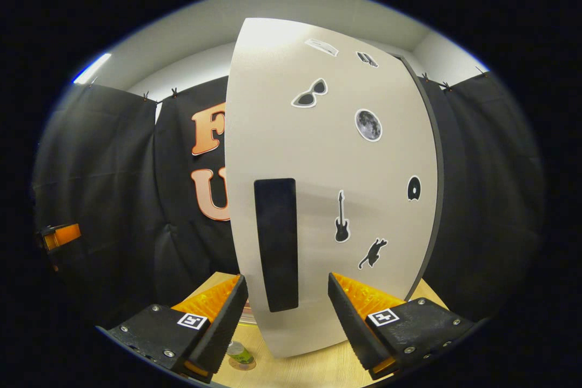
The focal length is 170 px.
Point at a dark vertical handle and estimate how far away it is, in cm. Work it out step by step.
Position in the image: (274, 191)
Edge pixels: (259, 246), (297, 244)
Size in the image = √((297 − 259)² + (246 − 244)²) = 38 px
Real size ≈ 3.4 cm
Depth = focal length × real size ÷ size in the image = 170 × 3.4 ÷ 38 = 15.2 cm
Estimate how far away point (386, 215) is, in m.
0.169
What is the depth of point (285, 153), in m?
0.147
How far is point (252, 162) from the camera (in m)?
0.145
